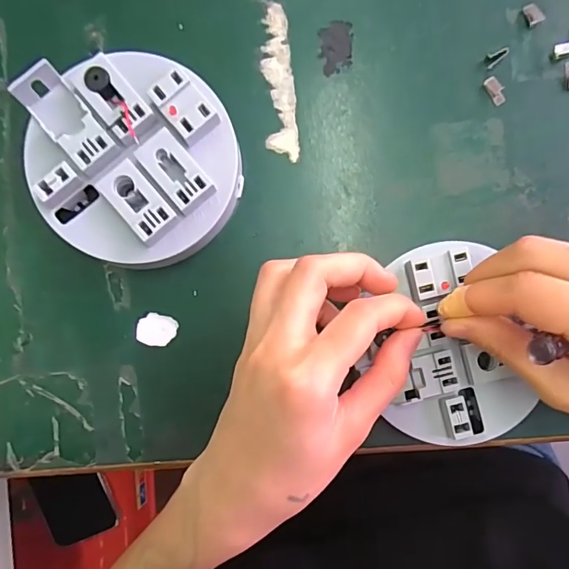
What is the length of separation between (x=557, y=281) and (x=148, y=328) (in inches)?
7.67

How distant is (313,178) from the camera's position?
0.259m

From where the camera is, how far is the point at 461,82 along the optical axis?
0.263 m

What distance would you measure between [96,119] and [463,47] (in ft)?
0.645

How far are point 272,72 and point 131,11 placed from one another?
81 millimetres

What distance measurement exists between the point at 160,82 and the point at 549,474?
0.417 metres

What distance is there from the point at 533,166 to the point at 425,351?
12.1 centimetres

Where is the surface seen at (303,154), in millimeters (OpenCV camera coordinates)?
(12, -67, 260)

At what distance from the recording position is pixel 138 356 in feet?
0.807

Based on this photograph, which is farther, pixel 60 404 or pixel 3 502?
pixel 3 502

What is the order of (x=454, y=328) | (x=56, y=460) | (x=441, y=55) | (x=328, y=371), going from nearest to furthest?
(x=328, y=371)
(x=454, y=328)
(x=56, y=460)
(x=441, y=55)

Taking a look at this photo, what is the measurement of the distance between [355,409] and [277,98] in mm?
172

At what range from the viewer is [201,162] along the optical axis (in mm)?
246

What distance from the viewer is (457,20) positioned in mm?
269

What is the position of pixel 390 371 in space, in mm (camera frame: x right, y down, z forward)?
(48, 40, 198)

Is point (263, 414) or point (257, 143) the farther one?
point (257, 143)

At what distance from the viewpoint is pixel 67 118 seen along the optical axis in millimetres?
245

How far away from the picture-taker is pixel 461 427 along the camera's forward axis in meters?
0.214

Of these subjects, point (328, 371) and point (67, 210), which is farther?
point (67, 210)

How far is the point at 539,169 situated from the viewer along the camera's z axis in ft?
0.829

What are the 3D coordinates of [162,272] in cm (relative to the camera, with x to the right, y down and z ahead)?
(-6.4, -0.4, 25.0)

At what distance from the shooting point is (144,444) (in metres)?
0.237

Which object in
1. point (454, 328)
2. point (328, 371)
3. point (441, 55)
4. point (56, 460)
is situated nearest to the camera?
point (328, 371)
